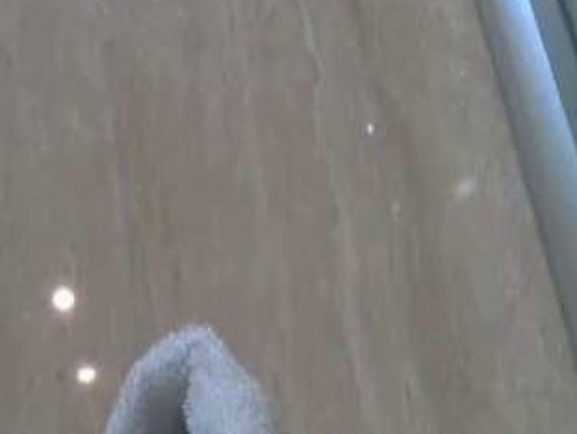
Operator: Going by depth from the camera, is pixel (538, 119) the nearer one relative to pixel (190, 266)? (Y/N)
Robot: N
Operator: Estimate the distance between the camera and pixel (507, 321). Use cm. Just the number.
Robot: 38.1
Operator: Please report the distance between the lens and pixel (110, 169). Use cm. Just the number.
Robot: 35.3
